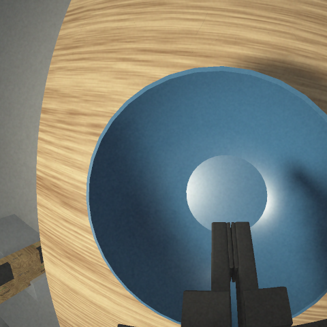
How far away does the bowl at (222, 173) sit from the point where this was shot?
198 millimetres
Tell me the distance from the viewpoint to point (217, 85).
137 millimetres
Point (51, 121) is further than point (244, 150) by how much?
111 millimetres
